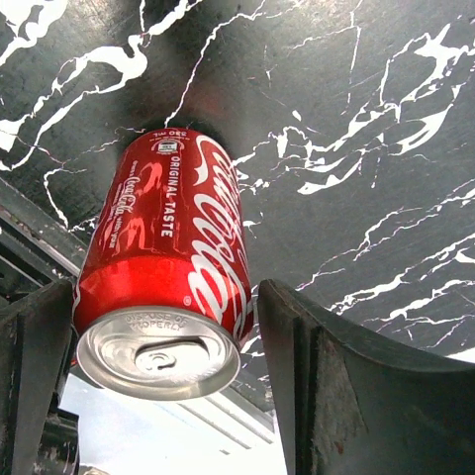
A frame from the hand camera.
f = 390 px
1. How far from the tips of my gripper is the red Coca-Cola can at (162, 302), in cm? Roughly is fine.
3 cm.
